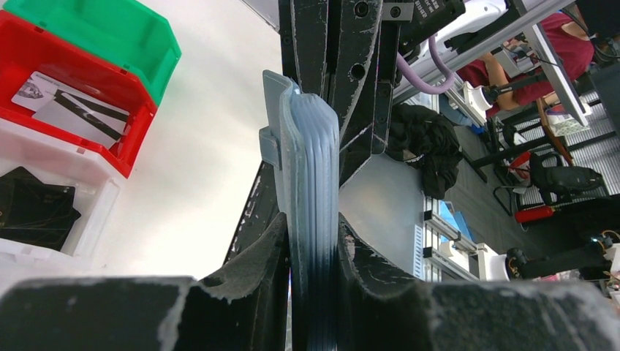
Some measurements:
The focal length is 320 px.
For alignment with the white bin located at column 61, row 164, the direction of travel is left.
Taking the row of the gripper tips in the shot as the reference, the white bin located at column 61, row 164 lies above it.
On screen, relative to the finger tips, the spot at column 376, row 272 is lower.
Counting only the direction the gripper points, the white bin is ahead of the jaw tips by 0.163 meters.
